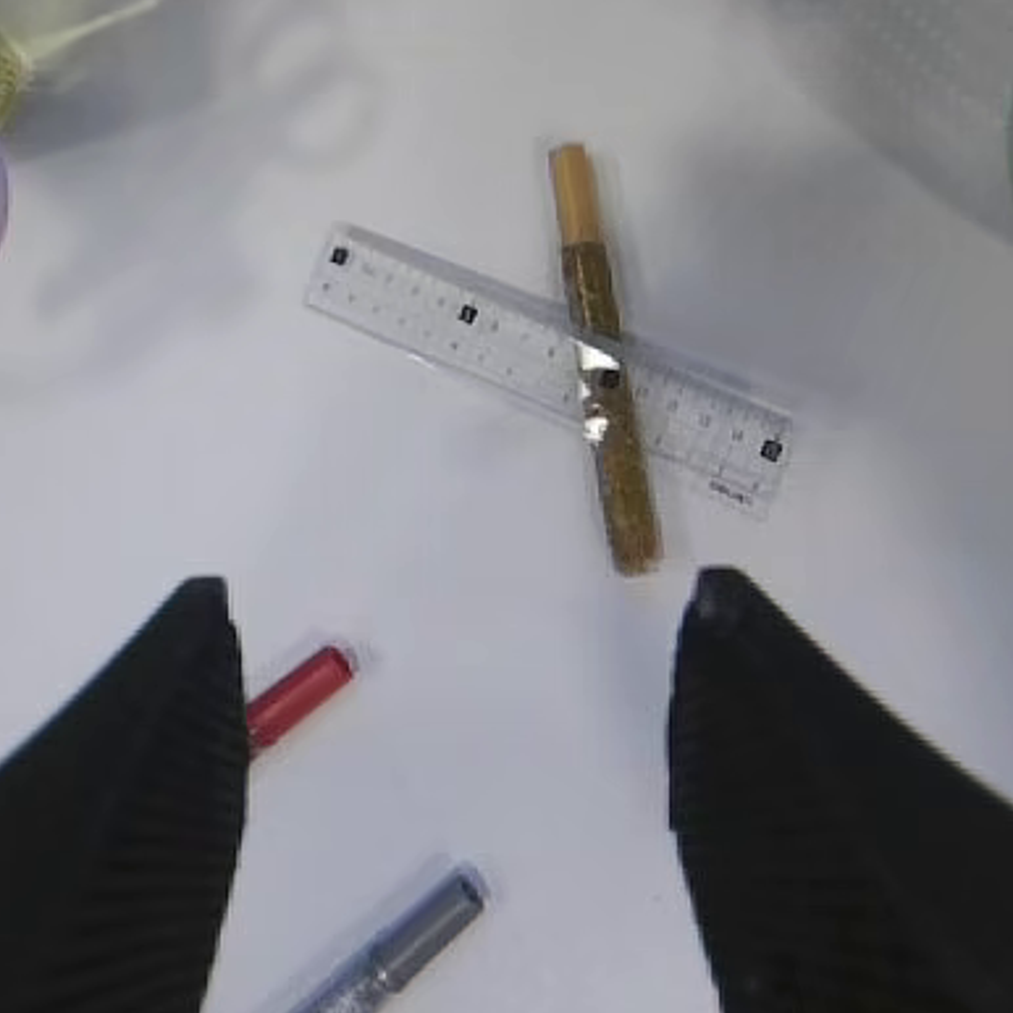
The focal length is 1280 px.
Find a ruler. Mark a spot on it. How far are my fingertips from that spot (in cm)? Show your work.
Where the fingertips would meet: pixel (450, 608), depth ≈ 12.1 cm
Ruler: pixel (460, 321), depth ≈ 39.7 cm
Ahead = object depth − fingertip depth = 39.7 − 12.1 = 27.6 cm
Right of the fingertips ≈ 0.1 cm
Down from the fingertips ≈ -3.1 cm
Distance = √(ahead² + right² + down²) = √(27.6² + 0.1² + (-3.1)²) = 27.8 cm
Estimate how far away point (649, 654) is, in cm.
36.5
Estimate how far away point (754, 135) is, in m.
0.389
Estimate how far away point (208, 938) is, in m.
0.106
